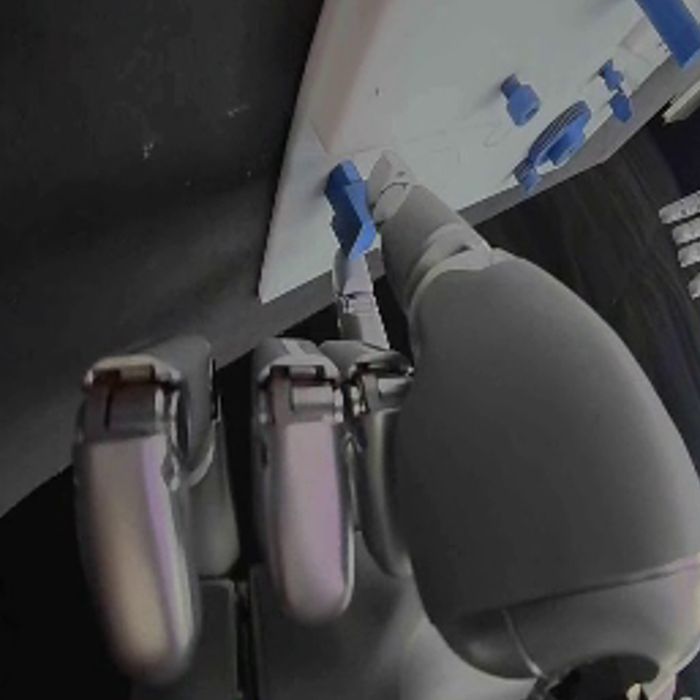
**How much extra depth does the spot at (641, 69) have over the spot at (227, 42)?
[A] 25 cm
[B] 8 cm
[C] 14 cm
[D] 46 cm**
[C] 14 cm

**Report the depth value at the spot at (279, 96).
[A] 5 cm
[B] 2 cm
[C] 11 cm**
[C] 11 cm

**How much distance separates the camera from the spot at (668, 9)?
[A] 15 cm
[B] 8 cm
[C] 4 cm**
[B] 8 cm

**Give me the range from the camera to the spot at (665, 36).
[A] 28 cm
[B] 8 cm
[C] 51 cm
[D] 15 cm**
[B] 8 cm

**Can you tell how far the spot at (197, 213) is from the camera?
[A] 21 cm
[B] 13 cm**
[B] 13 cm

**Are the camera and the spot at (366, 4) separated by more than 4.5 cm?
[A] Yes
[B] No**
[A] Yes

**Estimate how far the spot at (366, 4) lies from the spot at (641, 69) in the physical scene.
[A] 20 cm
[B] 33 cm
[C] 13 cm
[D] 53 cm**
[B] 33 cm

